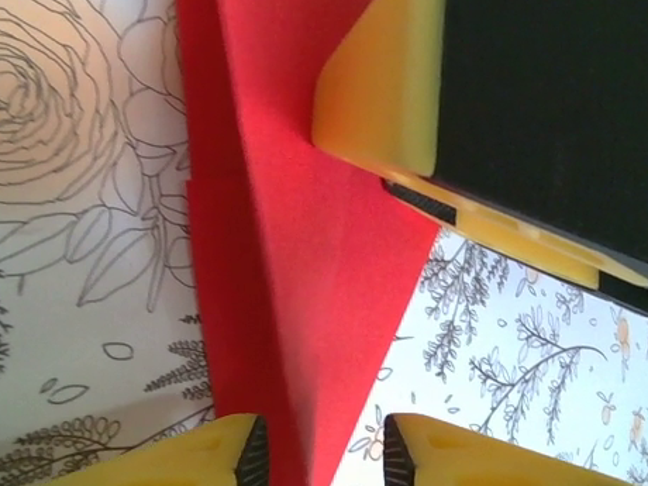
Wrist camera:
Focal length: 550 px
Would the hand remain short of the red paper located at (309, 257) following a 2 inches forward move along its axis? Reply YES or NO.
NO
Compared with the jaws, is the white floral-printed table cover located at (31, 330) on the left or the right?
left
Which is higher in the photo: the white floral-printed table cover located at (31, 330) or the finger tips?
the white floral-printed table cover located at (31, 330)
